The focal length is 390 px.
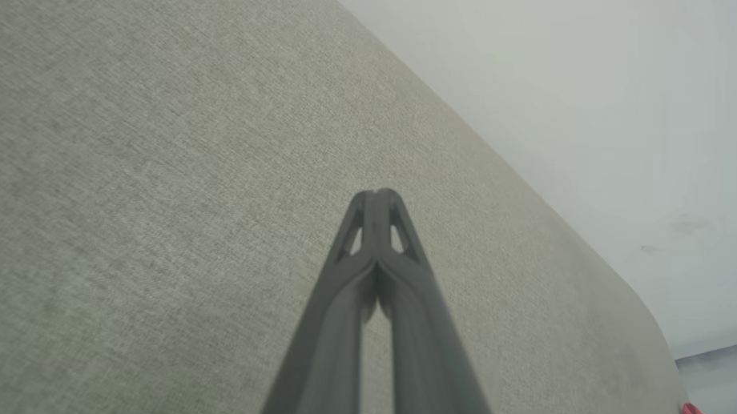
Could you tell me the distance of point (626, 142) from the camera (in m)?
0.65

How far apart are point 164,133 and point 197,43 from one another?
0.07 m

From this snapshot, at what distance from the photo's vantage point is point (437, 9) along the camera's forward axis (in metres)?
0.56

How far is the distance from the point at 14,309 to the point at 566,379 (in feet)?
1.14

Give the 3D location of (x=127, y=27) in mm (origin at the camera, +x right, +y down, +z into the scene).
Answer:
(-127, -95, 204)

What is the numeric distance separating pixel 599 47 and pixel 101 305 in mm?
666

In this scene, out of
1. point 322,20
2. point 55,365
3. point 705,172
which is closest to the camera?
point 55,365

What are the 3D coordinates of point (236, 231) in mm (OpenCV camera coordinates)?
(-62, 11, 193)

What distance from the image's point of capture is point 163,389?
152 millimetres

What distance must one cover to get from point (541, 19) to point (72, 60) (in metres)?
0.58

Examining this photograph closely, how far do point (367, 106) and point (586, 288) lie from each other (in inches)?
13.02

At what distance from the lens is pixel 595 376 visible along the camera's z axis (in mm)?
349

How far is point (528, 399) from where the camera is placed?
27.6 cm

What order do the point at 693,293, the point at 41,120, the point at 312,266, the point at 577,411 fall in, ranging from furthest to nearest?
the point at 693,293, the point at 577,411, the point at 312,266, the point at 41,120

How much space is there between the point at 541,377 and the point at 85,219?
0.30 meters

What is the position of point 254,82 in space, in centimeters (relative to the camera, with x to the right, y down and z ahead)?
(-7.1, -7.9, 24.5)

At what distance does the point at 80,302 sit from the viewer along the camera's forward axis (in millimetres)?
145

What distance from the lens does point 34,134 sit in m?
0.15

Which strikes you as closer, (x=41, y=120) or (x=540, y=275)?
(x=41, y=120)

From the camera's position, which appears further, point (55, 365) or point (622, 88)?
point (622, 88)

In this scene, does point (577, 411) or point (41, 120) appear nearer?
point (41, 120)

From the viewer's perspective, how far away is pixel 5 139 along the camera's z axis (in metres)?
0.15

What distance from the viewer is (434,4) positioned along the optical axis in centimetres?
55.9
